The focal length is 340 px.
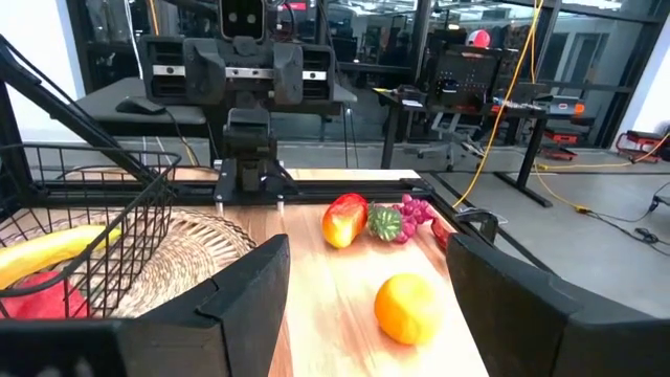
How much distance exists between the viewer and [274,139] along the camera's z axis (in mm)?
599

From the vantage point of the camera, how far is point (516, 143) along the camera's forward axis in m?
4.13

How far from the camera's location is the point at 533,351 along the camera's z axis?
0.217 feet

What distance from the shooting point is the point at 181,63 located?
34.7cm

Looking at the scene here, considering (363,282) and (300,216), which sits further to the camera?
(300,216)

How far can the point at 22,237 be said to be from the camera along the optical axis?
0.46 meters

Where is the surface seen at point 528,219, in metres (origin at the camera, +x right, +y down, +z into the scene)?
(1.420, 0.239, 2.571)

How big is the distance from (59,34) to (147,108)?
290.8cm

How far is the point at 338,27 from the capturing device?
11.330 ft

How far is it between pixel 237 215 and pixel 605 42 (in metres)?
4.86

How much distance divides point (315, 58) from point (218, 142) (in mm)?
674

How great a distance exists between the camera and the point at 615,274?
2.02 meters

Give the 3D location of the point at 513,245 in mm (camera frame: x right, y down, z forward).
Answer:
(1122, 376, 2207)

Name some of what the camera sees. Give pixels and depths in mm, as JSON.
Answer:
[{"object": "mango", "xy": [345, 219], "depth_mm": 523}]

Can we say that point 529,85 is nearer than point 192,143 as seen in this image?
No

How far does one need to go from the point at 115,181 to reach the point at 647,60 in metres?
5.33

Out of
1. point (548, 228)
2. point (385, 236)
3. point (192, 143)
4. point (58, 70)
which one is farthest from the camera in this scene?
point (58, 70)

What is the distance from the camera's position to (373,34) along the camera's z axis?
3.54 m
